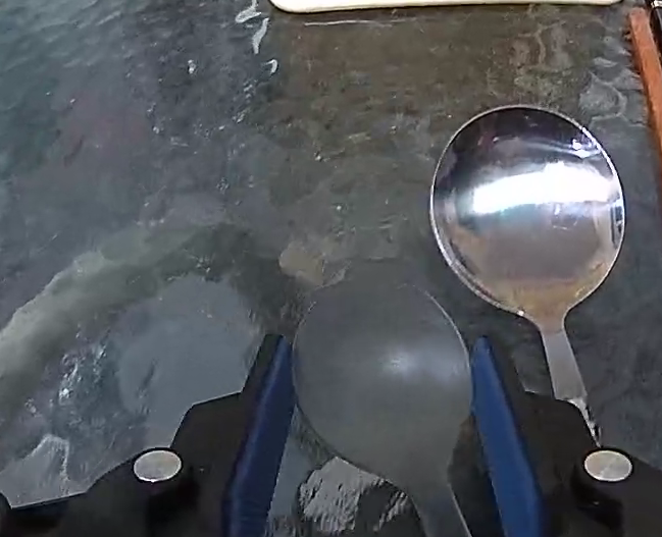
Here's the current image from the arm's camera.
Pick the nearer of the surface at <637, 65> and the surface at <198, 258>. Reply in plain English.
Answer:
In the depth comparison of the surface at <637, 65> and the surface at <198, 258>, the closer one is the surface at <198, 258>.
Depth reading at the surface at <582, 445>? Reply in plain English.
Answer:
The distance between the camera and the surface at <582, 445> comes out to 8 centimetres.
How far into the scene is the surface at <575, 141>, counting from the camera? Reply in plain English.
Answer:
Relative to the camera, the surface at <575, 141> sits at a depth of 13 centimetres.
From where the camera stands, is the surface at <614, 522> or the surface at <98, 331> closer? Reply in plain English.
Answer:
Between the surface at <98, 331> and the surface at <614, 522>, the nearer to the camera turns out to be the surface at <614, 522>.
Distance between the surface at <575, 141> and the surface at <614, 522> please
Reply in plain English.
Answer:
The direct distance between the surface at <575, 141> and the surface at <614, 522> works out to 9 centimetres.
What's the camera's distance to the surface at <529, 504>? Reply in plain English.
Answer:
The camera is separated from the surface at <529, 504> by 7 centimetres.
